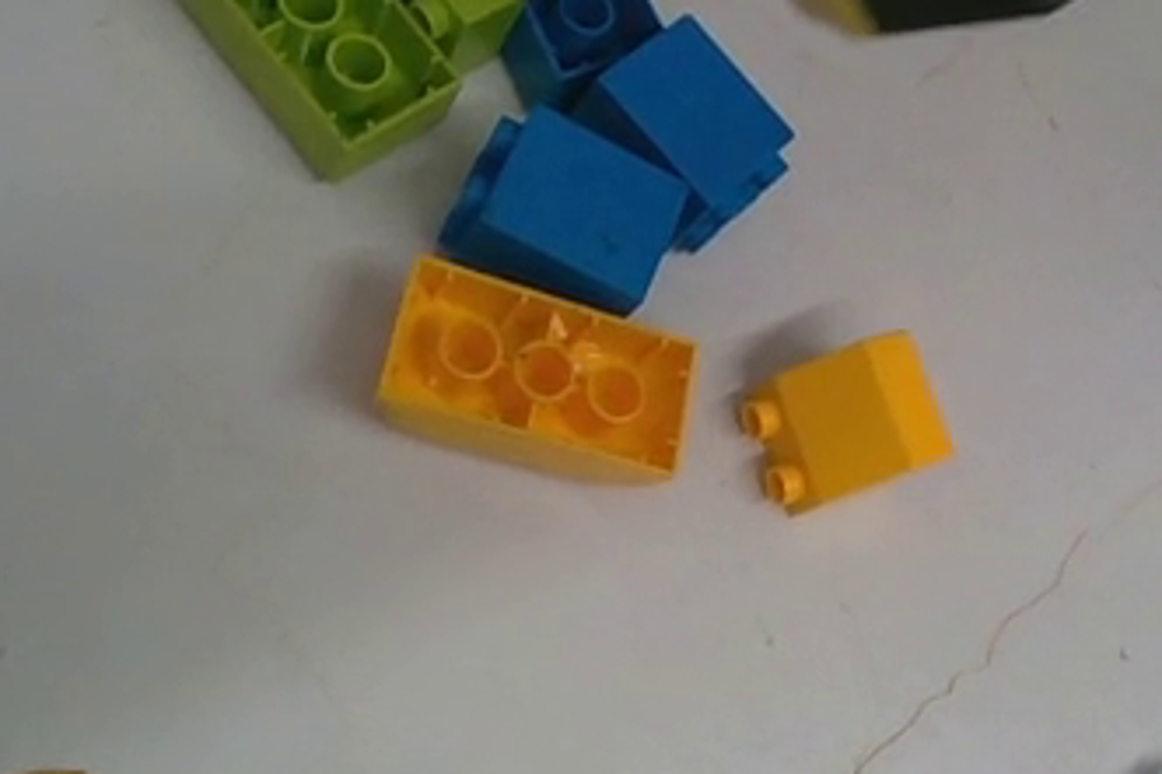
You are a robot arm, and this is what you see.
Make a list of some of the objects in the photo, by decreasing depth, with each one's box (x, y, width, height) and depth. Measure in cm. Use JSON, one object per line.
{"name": "blue toy block", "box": [574, 18, 220, 234], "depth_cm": 30.9}
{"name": "orange toy block", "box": [738, 333, 214, 182], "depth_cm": 30.9}
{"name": "blue toy block", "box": [441, 109, 245, 206], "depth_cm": 28.7}
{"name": "orange toy block", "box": [378, 256, 318, 227], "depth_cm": 28.2}

